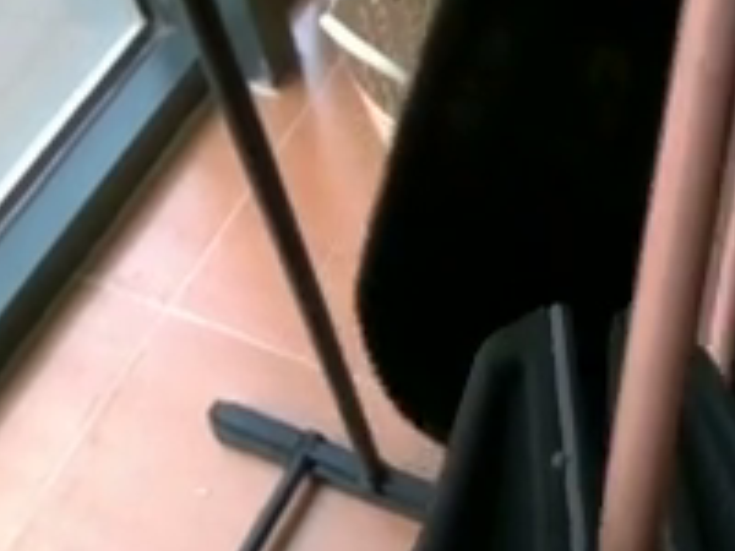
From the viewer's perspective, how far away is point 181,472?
128.6 cm

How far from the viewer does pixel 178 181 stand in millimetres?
1542

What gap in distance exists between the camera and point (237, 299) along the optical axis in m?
1.414

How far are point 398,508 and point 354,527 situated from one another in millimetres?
50

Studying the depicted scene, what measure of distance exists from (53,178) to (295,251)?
2.264ft

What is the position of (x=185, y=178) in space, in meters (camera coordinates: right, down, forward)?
(-0.219, -0.117, 1.545)

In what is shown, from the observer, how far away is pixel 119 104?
1.566 meters

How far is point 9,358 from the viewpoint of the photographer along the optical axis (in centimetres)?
141.3

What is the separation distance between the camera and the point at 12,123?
1469 mm

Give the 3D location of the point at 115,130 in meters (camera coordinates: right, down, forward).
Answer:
(-0.301, -0.173, 1.539)

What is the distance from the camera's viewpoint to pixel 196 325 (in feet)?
4.593

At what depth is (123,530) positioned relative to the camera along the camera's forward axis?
1.255 m

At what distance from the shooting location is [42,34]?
4.813ft

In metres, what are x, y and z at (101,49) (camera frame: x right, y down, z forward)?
(-0.322, -0.274, 1.566)

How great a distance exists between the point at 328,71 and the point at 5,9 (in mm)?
412
